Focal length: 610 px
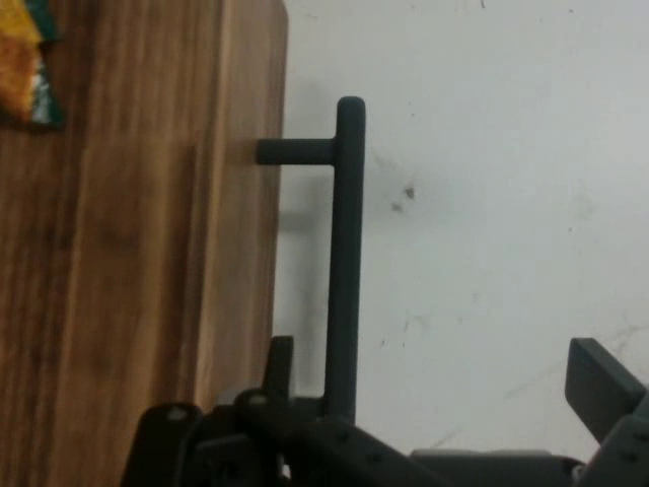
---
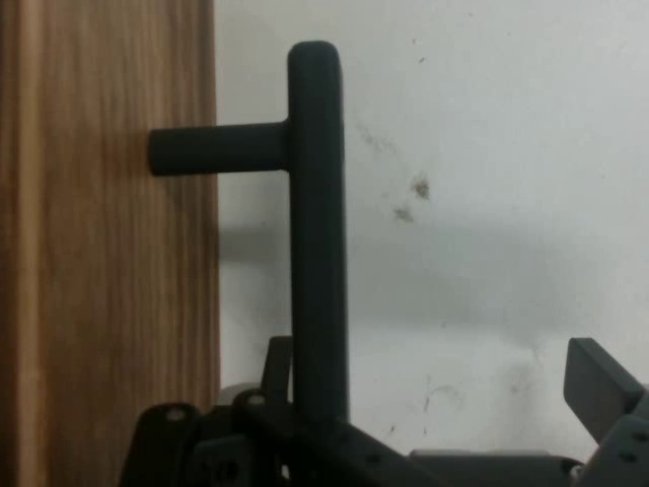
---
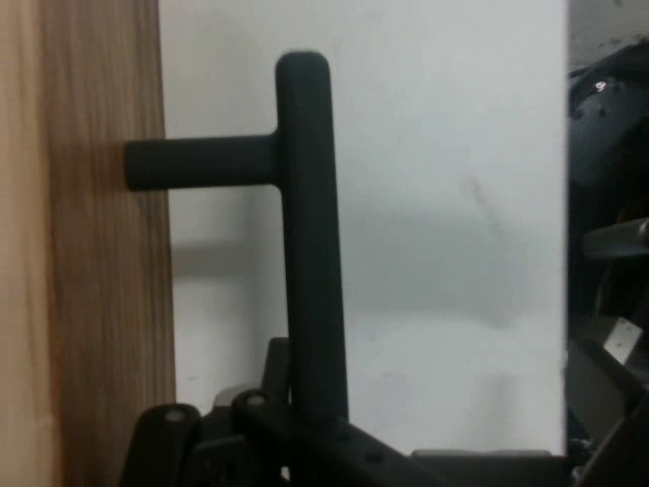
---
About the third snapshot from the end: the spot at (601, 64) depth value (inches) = 14.8
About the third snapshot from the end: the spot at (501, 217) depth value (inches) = 14.5
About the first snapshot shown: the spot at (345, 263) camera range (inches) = 12.0
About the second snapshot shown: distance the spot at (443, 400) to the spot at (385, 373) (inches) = 0.9
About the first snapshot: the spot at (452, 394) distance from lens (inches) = 14.0
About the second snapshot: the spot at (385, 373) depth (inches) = 9.3
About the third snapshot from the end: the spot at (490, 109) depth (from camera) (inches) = 15.0
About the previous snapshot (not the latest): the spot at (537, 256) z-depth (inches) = 9.0
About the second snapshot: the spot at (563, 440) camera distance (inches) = 9.0
